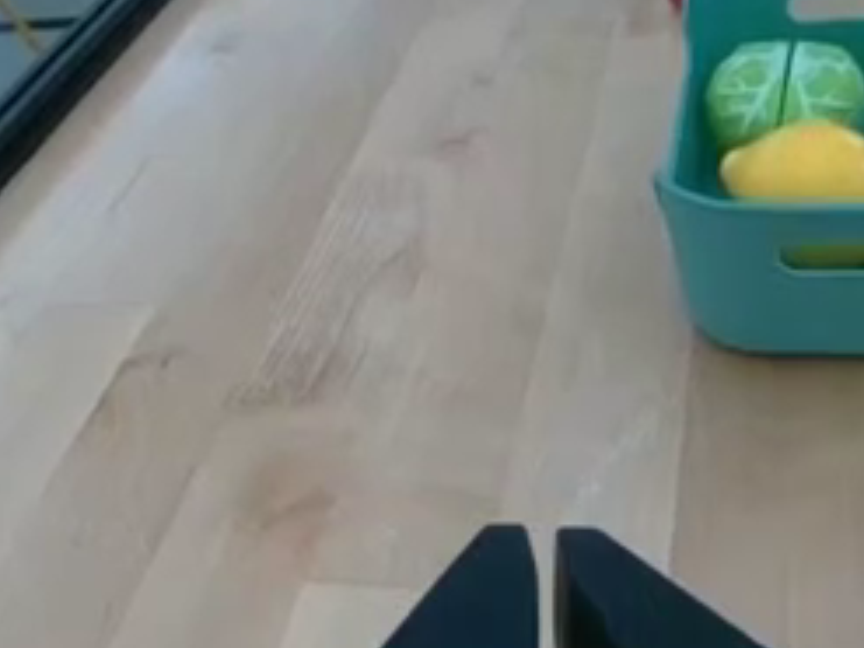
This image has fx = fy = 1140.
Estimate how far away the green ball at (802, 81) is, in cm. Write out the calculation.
True span ≈ 4.9 cm
Edge pixels: (707, 103), (858, 69)
Apparent span = √((858 - 707)² + (103 - 69)²) = 155 px
Distance from the camera = focal length × true span / apparent span = 1140 × 4.9 / 155 = 36.0 cm
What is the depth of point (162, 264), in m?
0.43
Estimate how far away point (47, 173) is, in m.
0.50
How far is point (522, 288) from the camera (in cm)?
37.9
